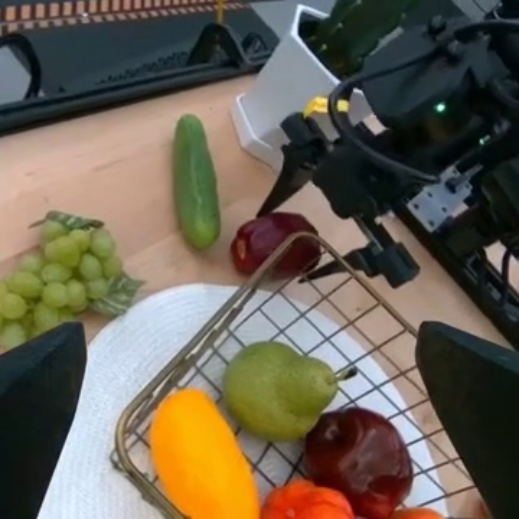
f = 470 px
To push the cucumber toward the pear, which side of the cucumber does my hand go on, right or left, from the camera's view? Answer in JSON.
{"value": "left"}
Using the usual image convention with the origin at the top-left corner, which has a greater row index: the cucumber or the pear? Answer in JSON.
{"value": "the pear"}
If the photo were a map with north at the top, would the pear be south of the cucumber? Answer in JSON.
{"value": "yes"}
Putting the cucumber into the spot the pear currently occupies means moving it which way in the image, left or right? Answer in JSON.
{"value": "right"}
